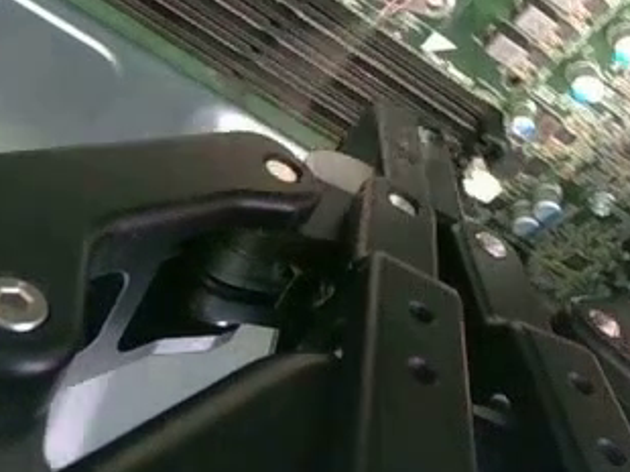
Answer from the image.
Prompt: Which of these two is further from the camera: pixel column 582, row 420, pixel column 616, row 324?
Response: It would be pixel column 616, row 324.

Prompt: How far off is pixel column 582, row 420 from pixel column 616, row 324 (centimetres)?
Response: Just about 3.6 cm.

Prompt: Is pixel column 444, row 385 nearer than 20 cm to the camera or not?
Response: Yes.

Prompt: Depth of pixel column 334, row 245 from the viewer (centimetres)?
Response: It's about 11.3 cm away.

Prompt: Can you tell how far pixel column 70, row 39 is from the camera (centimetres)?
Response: 21.9 cm, roughly.

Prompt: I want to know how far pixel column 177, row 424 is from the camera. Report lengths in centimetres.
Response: Roughly 7.4 cm.

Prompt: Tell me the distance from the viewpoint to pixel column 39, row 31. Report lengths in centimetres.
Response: Depth: 21.4 cm.

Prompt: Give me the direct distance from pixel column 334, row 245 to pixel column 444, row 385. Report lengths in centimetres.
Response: ~3.5 cm

